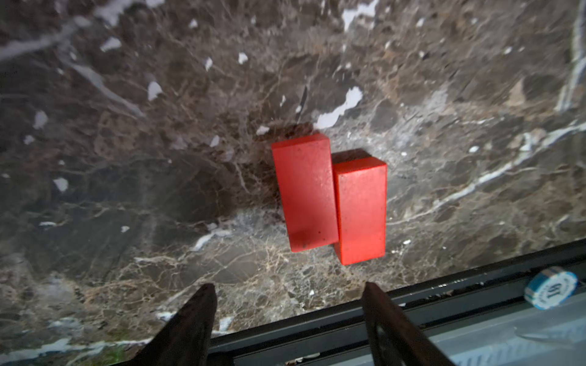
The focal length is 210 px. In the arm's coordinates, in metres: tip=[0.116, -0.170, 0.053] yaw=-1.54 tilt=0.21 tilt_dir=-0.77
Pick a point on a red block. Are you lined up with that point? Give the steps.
Red block: pixel (302, 156)
Spot straight below the gripper: (278, 237)
Gap right in the picture ≈ 0.011 m
Gap up in the picture ≈ 0.055 m
Picture right, in the arm's axes = (cos(yaw), sin(yaw)) = (cos(-1.54), sin(-1.54)) = (0.031, -1.000)
Picture up, in the arm's axes = (-sin(yaw), cos(yaw)) = (1.000, 0.031)
Move = gap right · picture right + gap up · picture up = 0.011 · (0.031, -1.000) + 0.055 · (1.000, 0.031) = (0.055, -0.009) m
Goal = tip + move = (0.116, -0.170) + (0.055, -0.009) = (0.171, -0.179) m
Length of the move = √(0.055² + (-0.009)²) = 0.056 m
Lined up (within 0.02 m)? 0.056 ≥ 0.02, so no
